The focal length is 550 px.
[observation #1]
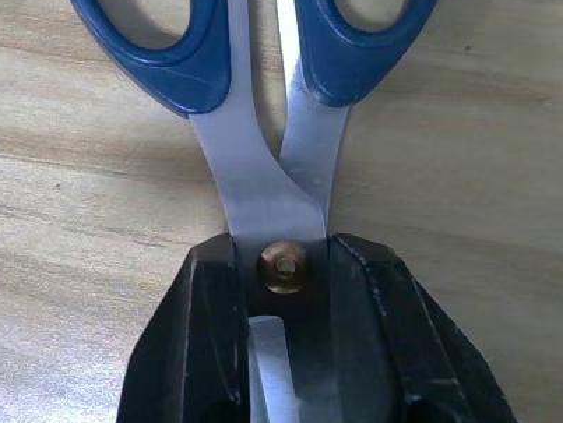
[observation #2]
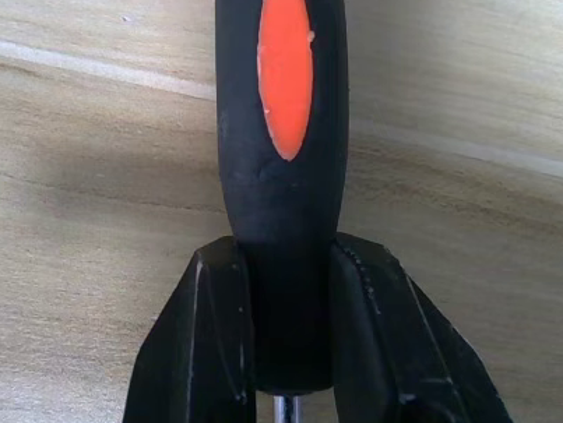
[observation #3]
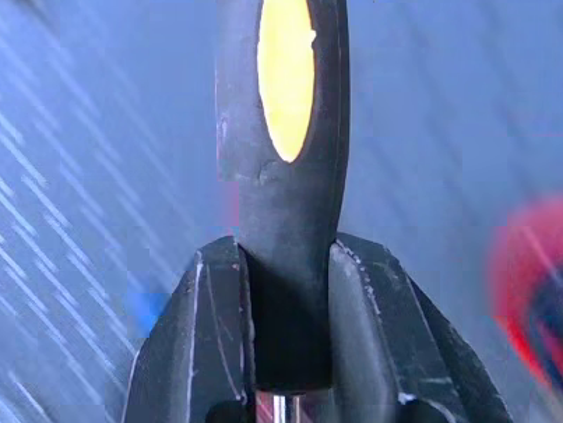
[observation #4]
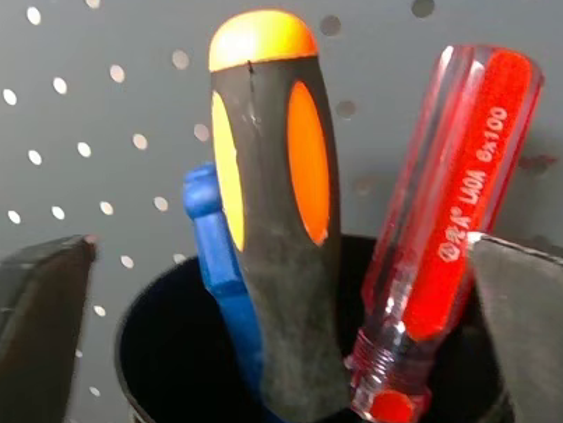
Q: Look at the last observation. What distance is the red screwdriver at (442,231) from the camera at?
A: 120 mm.
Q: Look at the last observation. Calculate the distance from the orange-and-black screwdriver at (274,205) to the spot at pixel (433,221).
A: 37 mm.
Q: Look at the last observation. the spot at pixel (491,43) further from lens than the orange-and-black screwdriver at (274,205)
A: Yes.
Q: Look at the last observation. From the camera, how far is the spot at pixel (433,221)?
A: 121 mm.
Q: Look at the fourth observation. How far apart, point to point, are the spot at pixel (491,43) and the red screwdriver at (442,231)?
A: 60 mm.
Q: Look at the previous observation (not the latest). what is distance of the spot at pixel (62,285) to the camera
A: 318 mm.
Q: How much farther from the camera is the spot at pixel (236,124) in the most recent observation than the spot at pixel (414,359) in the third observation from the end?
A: 36 mm.
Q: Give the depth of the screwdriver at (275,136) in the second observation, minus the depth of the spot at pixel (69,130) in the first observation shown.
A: -21 mm.
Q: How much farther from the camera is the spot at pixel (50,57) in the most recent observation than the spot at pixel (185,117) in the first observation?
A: 80 mm.
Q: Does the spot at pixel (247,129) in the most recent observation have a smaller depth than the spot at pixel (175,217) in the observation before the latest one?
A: Yes.
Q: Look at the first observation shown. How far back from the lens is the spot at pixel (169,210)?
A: 111 mm.
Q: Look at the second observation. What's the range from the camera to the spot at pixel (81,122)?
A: 110 mm.
